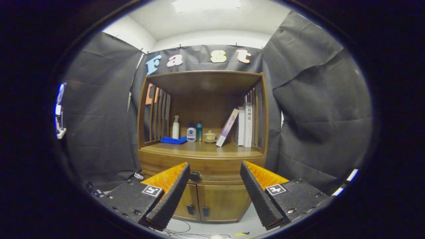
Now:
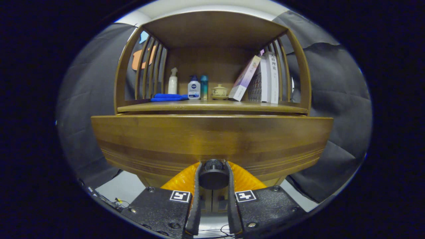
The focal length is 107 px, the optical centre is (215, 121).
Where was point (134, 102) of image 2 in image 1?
[149, 144]
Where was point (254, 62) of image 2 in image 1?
[233, 115]
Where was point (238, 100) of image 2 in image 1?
[220, 146]
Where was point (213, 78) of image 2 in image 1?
[206, 123]
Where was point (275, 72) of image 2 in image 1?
[250, 121]
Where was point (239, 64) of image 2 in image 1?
[226, 111]
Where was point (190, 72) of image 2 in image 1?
[189, 116]
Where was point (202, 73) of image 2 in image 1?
[197, 121]
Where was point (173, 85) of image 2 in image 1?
[176, 130]
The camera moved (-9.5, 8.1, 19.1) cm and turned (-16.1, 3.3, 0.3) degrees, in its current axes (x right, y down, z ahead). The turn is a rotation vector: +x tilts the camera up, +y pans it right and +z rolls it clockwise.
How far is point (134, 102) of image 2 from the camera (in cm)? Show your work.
Match in image 1: (149, 144)
Lens distortion: too large to triangulate
Estimated depth ≈ 27.8 cm
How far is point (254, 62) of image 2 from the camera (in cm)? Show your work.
Match in image 1: (233, 115)
Lens distortion: too large to triangulate
Estimated depth ≈ 34.2 cm
